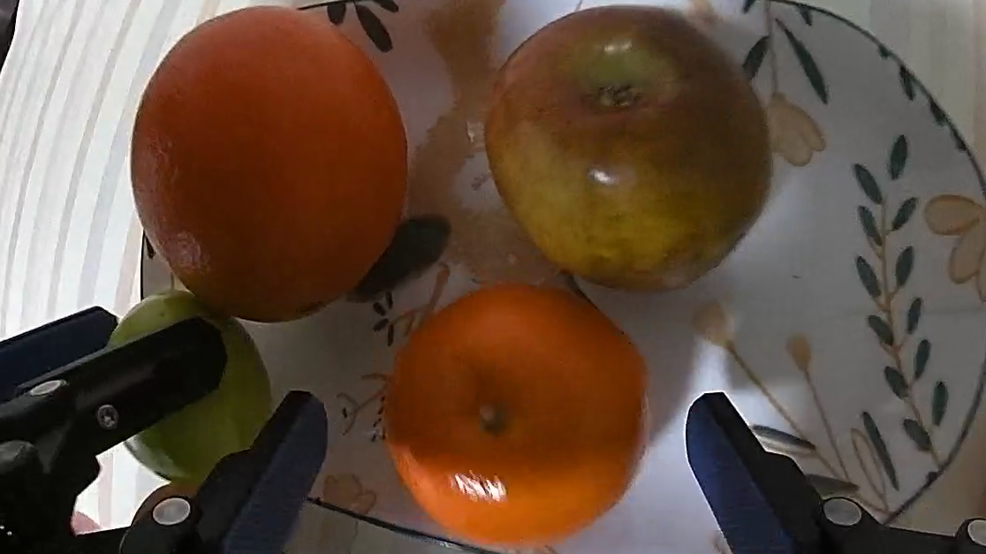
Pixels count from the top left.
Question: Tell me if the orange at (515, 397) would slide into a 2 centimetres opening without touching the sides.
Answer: No

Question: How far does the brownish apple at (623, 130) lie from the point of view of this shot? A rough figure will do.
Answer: 10 centimetres

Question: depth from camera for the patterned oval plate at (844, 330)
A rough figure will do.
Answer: 13 centimetres

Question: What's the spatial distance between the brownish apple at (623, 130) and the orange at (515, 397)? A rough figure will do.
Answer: 6 centimetres

